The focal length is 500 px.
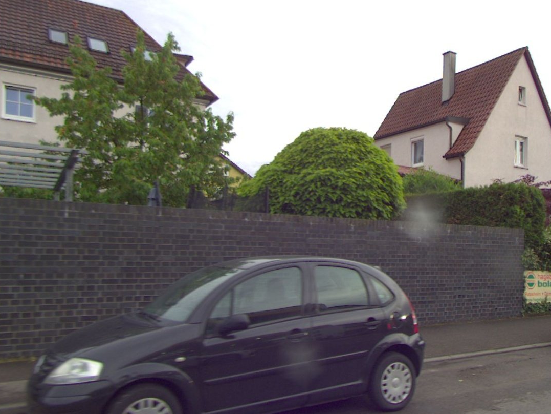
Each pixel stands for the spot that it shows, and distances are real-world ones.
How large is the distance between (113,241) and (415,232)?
5538mm

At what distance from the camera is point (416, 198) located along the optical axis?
44.7 ft

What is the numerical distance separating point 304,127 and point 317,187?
2.00m

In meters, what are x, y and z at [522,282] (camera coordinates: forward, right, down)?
(11.18, 5.72, 1.67)

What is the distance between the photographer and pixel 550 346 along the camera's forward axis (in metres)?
7.91

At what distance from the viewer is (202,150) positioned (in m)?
16.2

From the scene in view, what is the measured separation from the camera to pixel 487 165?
2232cm

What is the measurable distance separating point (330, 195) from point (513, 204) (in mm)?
4491

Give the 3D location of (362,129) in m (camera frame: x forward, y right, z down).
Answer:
(11.05, 1.92, -1.63)

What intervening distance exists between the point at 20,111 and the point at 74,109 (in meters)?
4.25

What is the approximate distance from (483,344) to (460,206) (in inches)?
203

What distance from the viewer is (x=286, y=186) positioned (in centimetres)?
1038

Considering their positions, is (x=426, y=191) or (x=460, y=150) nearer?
(x=426, y=191)

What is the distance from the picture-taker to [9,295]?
6.65 meters

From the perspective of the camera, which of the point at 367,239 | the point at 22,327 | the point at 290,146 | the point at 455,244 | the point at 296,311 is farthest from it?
the point at 290,146

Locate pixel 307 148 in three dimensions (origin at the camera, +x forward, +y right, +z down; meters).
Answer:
(10.74, 0.69, -1.18)

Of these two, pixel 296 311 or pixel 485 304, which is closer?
pixel 296 311

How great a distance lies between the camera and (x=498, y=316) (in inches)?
401

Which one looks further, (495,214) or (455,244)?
(495,214)

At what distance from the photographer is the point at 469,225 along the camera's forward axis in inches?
407

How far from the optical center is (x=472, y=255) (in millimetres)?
10232

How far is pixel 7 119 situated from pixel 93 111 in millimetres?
5525

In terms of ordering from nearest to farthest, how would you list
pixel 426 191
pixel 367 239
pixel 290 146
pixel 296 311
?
pixel 296 311 → pixel 367 239 → pixel 290 146 → pixel 426 191
